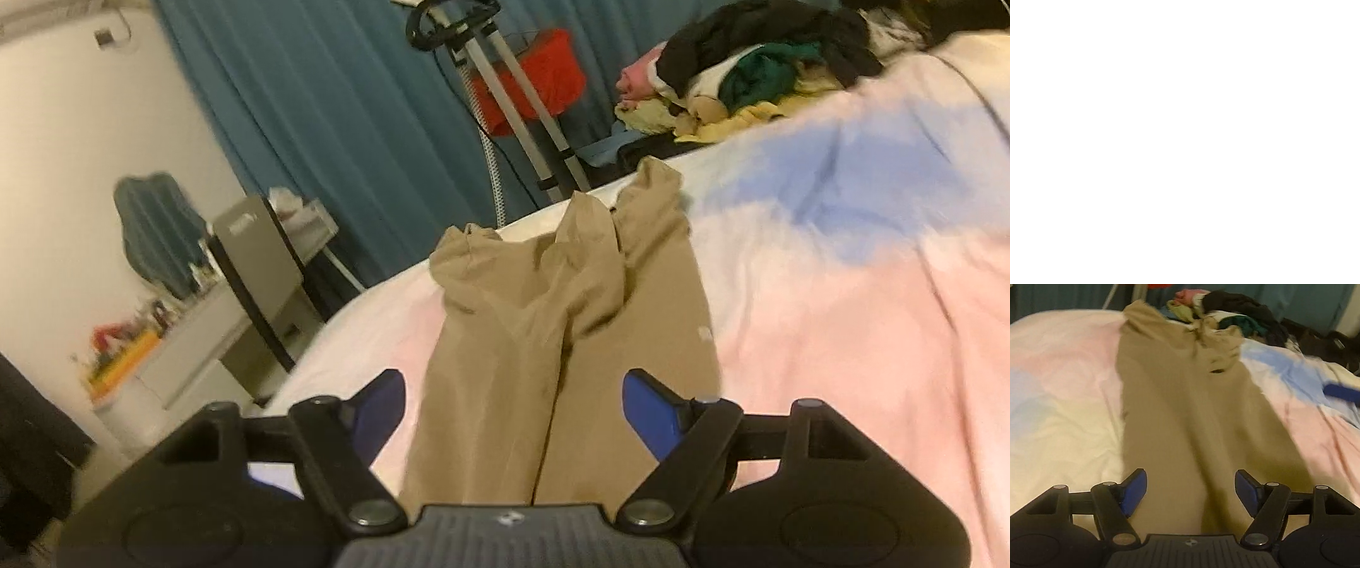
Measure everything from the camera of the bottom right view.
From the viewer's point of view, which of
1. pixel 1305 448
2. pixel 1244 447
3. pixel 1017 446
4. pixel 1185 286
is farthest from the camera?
pixel 1185 286

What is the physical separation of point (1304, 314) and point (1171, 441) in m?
1.959

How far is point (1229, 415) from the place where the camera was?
32.3cm

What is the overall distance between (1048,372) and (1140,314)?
0.230m

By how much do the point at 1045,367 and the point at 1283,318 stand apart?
1.808 meters

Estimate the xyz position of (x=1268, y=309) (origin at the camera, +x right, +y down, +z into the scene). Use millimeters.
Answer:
(513, -718, 1199)

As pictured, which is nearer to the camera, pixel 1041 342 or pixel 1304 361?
pixel 1041 342

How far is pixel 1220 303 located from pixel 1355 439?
103.4cm

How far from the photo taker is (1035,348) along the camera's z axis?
34.5cm

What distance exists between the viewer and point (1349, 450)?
1.183ft

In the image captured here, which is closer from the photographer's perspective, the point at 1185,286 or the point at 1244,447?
the point at 1244,447

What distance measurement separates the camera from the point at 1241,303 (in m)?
1.143

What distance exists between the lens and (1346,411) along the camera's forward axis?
0.501m

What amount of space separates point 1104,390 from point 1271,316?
1280 mm

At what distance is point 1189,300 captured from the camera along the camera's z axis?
1241 mm

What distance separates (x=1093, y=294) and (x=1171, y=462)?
1.582 metres

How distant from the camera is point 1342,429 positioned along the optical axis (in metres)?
0.421

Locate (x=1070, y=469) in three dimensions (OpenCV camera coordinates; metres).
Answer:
(-0.117, 0.045, 0.208)

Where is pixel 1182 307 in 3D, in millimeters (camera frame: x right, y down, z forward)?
(-17, -733, 1268)

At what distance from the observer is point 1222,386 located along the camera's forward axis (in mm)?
375

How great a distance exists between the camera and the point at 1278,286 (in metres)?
1.402

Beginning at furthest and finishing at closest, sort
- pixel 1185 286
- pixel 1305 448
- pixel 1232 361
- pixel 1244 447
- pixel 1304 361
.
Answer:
1. pixel 1185 286
2. pixel 1304 361
3. pixel 1232 361
4. pixel 1305 448
5. pixel 1244 447

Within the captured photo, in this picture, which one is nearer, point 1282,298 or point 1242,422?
point 1242,422
